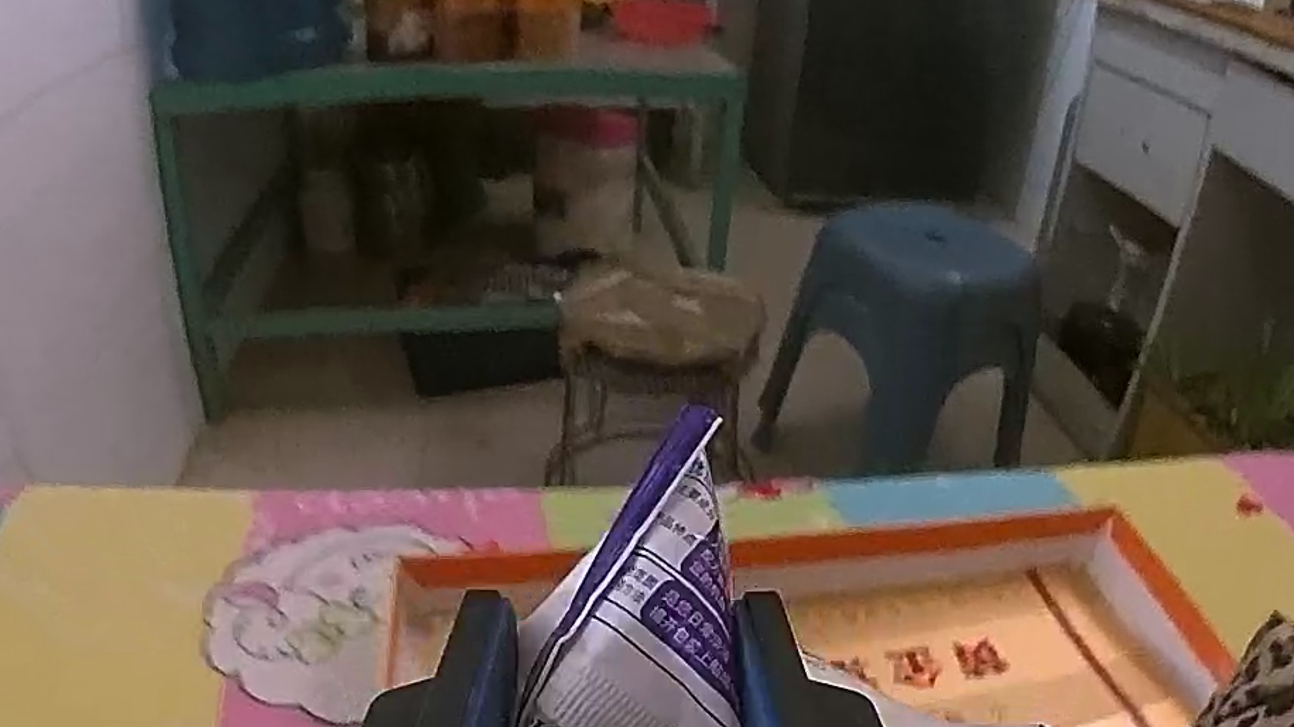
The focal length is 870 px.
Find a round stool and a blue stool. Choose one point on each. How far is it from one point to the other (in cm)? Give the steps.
Round stool: pixel (680, 338), depth ≈ 98.2 cm
Blue stool: pixel (930, 294), depth ≈ 98.7 cm
Difference across the image ≈ 30.4 cm
Depth difference = 98.7 − 98.2 = 0.5 cm
Distance = √(difference across the image² + depth difference²) = √(30.4² + 0.5²) = 30.4 cm
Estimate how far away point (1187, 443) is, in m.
1.060
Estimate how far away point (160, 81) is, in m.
1.041
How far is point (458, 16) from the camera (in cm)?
107.4
